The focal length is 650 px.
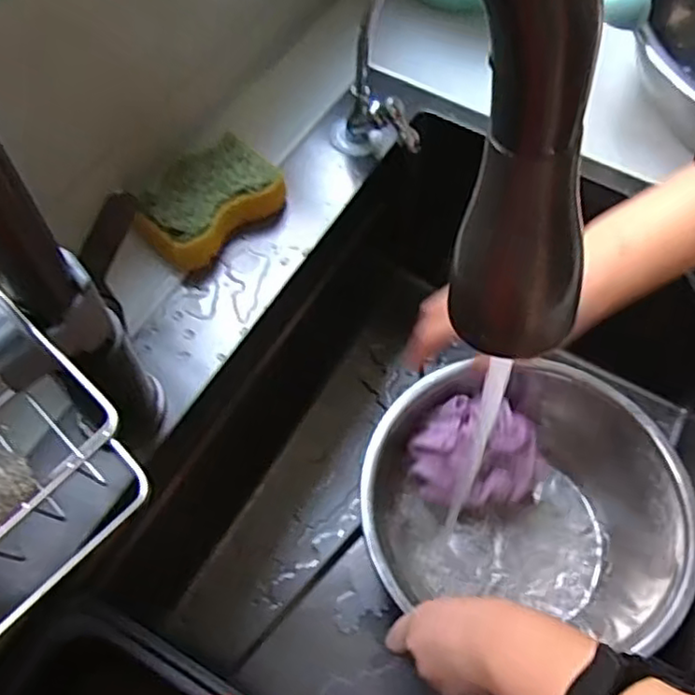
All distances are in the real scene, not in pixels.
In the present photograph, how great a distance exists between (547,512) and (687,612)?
16.2cm

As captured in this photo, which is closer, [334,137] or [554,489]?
[334,137]

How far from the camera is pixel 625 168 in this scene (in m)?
0.543

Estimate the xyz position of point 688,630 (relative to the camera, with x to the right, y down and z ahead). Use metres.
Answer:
(0.231, 0.191, 0.440)

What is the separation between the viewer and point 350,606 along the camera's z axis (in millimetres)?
567

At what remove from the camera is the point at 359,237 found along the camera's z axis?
69.0 cm

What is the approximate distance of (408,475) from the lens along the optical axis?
1.923 feet

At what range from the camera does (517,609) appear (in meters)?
0.384

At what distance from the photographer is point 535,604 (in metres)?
0.560

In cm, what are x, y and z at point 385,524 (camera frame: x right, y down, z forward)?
(3.3, 15.5, 57.1)

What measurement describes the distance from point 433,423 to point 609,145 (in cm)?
28.4

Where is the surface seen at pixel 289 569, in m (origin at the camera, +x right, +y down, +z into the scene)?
(-0.051, 0.196, 0.574)

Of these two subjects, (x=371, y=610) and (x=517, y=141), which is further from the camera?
(x=371, y=610)

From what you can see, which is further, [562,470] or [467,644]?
[562,470]

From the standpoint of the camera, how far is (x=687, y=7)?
589mm

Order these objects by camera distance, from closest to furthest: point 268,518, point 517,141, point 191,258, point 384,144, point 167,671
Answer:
1. point 517,141
2. point 167,671
3. point 191,258
4. point 384,144
5. point 268,518

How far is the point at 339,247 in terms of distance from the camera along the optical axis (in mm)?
687

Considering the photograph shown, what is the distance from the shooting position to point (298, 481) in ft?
2.013

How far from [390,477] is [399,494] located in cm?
1.7

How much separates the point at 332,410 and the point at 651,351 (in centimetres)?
31.9

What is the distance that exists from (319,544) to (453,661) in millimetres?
211

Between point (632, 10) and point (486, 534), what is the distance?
1.443ft

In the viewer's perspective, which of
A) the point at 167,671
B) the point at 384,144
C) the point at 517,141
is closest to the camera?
the point at 517,141
